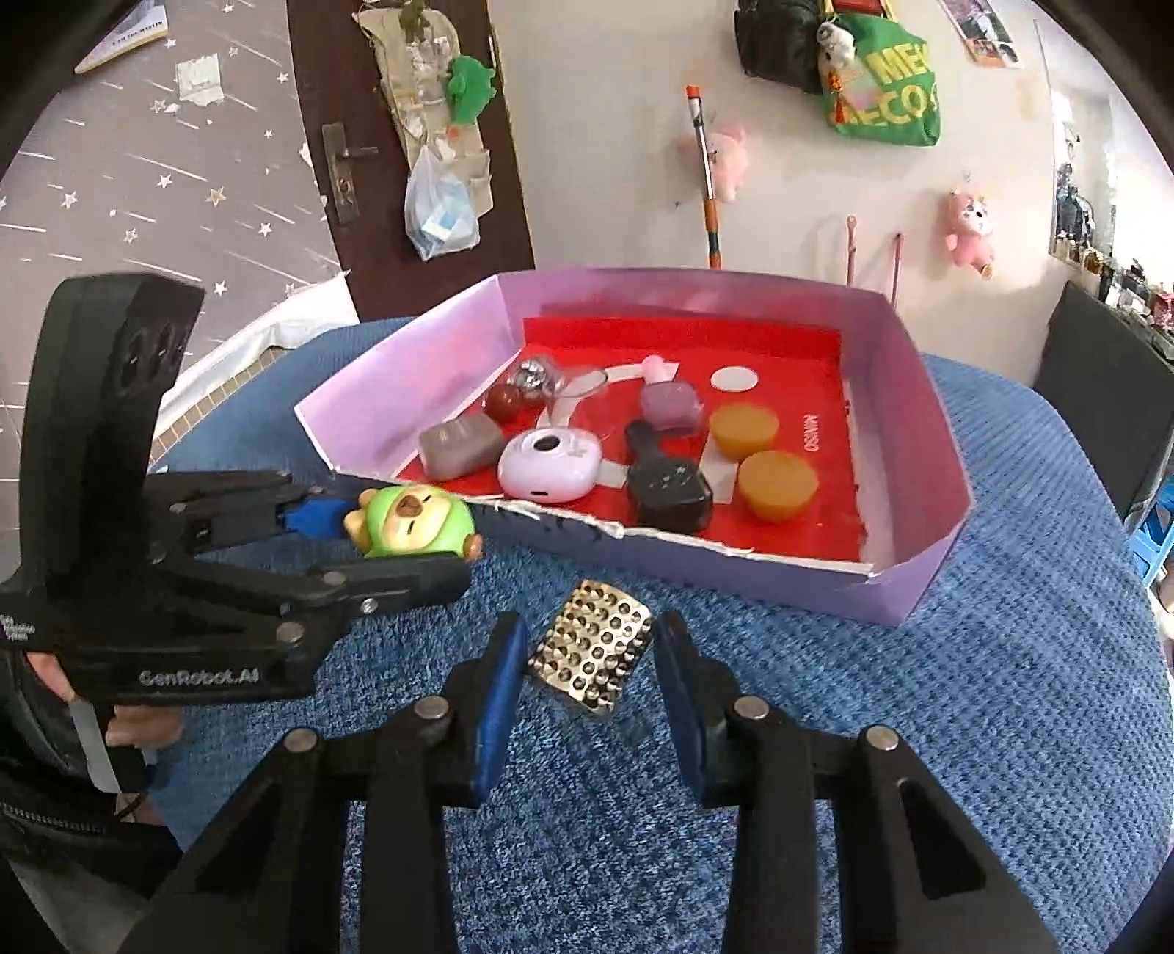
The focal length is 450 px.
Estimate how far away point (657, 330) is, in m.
0.320
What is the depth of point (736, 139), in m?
0.861
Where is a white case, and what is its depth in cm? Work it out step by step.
Position in the image: (551, 467)
Edge pixels: (497, 465), (601, 465)
Span in pixels = 601 - 497 = 104 px
Real span ~ 5.1 cm
Depth = focal length * real span / span in pixels = 450 * 5.1 / 104 = 22.1 cm
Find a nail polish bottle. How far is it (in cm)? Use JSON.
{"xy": [665, 485], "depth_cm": 19.7}
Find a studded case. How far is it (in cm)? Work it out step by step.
Position in the image: (591, 650)
Edge pixels: (553, 620), (633, 666)
Span in pixels = sqrt((633 - 553)**2 + (666 - 620)**2) = 92 px
Real span ~ 2.3 cm
Depth = focal length * real span / span in pixels = 450 * 2.3 / 92 = 11.2 cm
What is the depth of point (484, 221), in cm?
114.5
